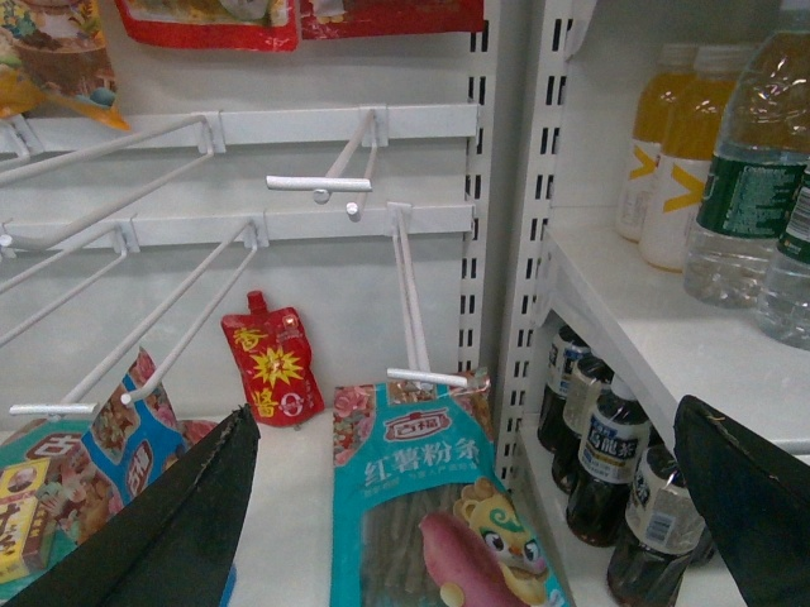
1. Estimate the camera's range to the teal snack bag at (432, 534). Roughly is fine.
Approximately 45cm.
